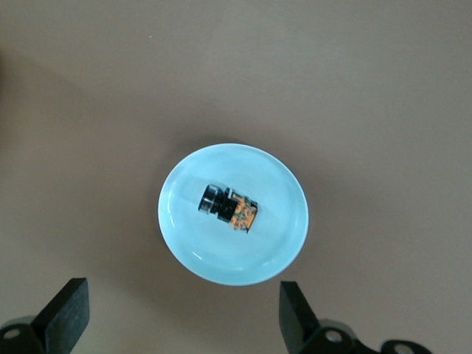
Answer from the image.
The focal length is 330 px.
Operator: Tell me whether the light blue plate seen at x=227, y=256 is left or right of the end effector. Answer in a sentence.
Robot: For alignment with the light blue plate seen at x=227, y=256, the direction of travel is right.
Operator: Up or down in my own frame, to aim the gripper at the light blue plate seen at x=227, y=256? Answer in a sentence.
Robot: To aim directly at the light blue plate seen at x=227, y=256, the end effector must shift, in its own frame, down.
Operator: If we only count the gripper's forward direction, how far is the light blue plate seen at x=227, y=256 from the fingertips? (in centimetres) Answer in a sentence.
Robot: Depth-wise, along the approach, the light blue plate seen at x=227, y=256 lies in front of the fingers by 25.7 cm.
